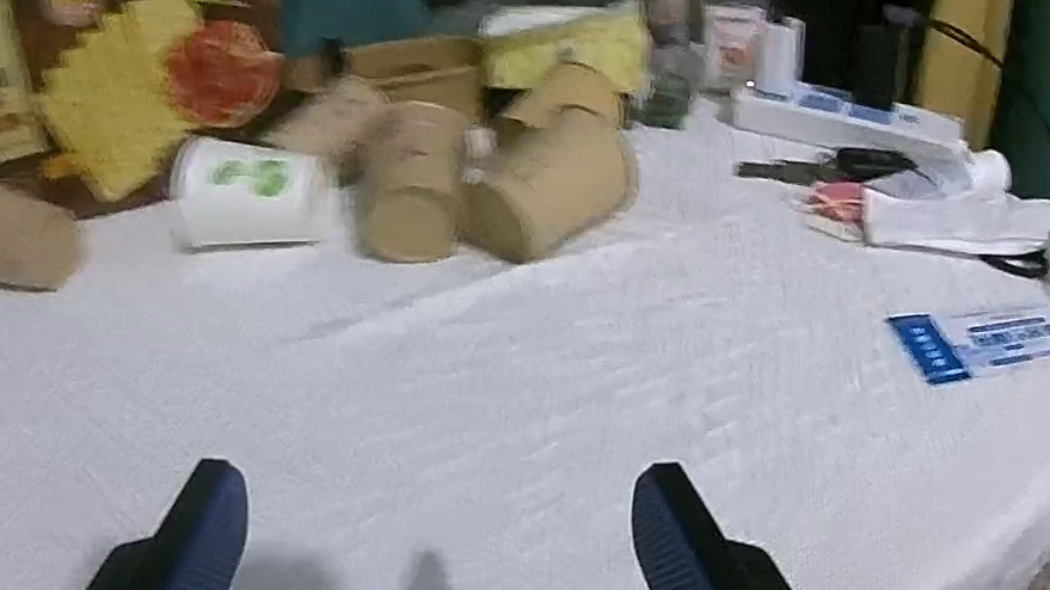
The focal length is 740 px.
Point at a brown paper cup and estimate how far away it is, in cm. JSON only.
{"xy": [566, 176], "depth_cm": 39.2}
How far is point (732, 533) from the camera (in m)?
0.24
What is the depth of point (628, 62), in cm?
51.9
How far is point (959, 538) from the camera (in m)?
0.21
